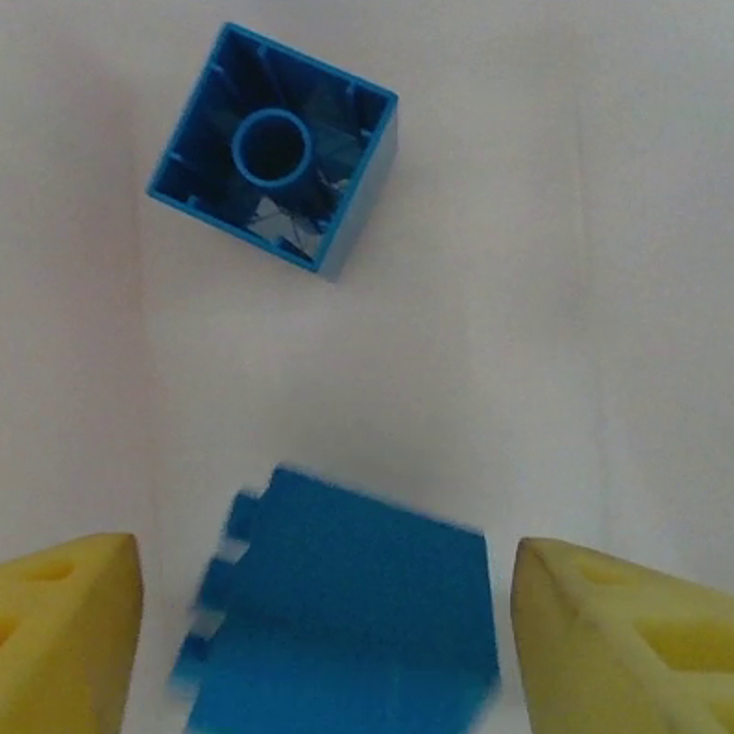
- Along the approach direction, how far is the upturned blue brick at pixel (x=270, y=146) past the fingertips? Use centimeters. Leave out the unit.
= 6.1
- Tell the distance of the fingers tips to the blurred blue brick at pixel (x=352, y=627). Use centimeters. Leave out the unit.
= 1.2
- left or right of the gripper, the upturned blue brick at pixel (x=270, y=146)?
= left
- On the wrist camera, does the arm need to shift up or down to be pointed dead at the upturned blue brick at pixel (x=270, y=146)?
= up
